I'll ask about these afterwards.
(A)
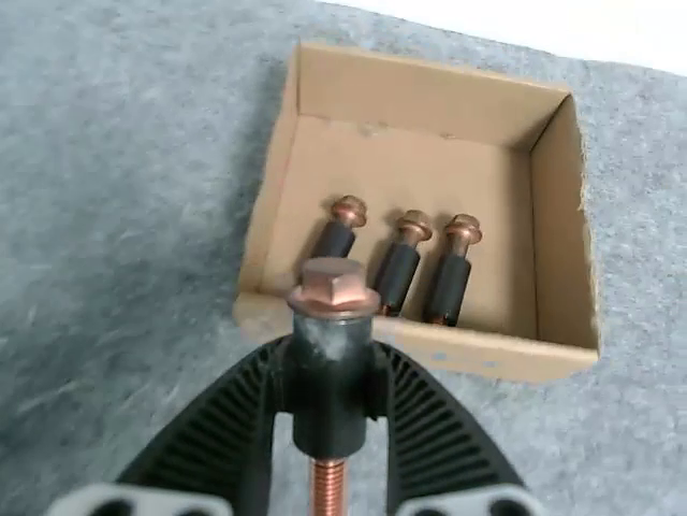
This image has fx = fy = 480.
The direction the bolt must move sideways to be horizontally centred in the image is left.
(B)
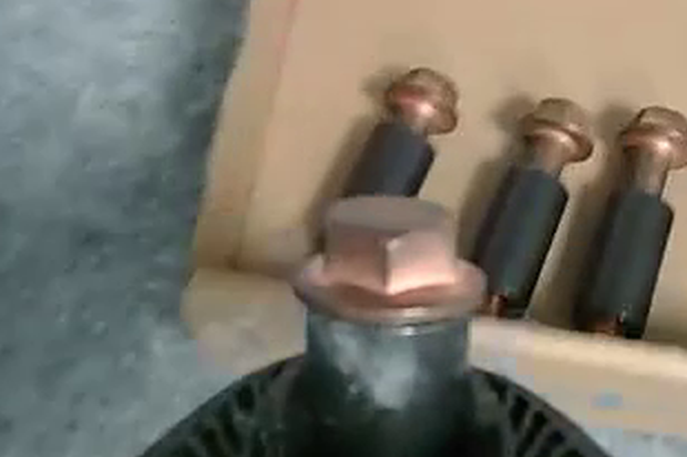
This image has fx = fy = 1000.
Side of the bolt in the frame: right.
